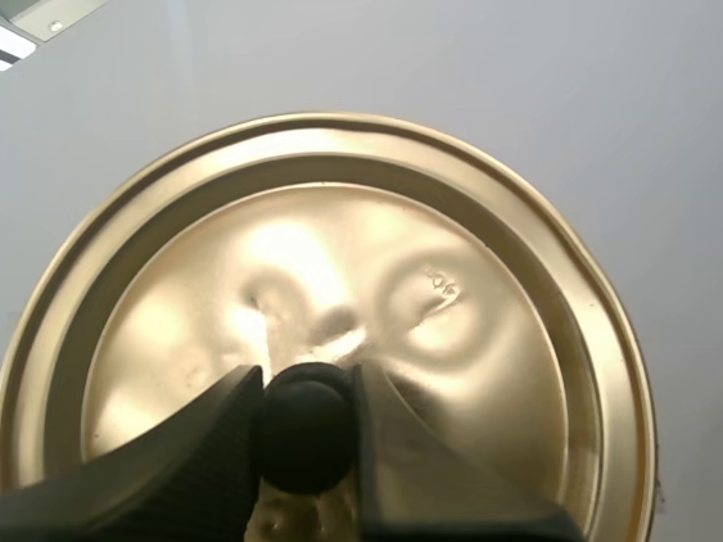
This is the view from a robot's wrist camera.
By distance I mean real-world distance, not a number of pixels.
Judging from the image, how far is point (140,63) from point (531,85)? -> 22cm
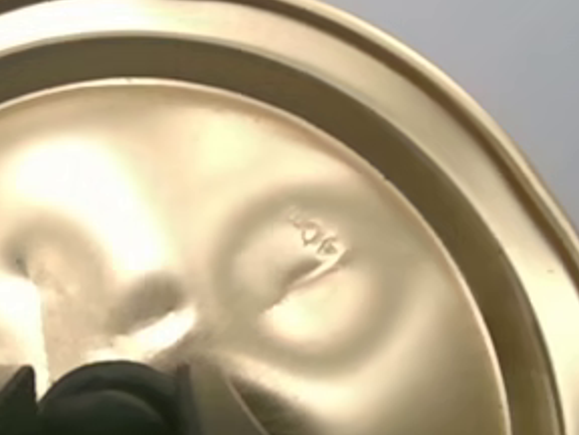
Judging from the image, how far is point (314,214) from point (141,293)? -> 4cm
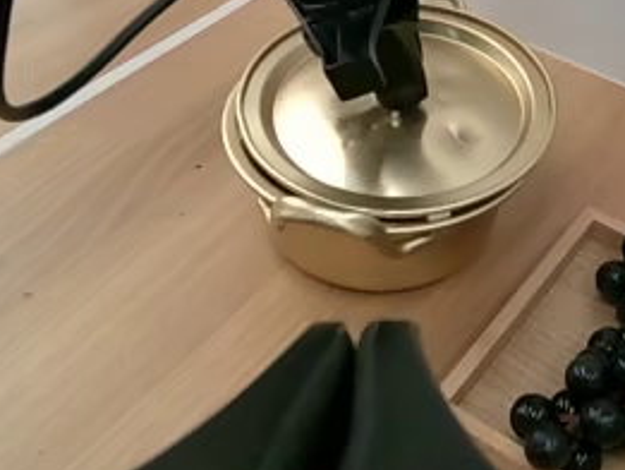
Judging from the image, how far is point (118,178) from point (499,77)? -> 23cm
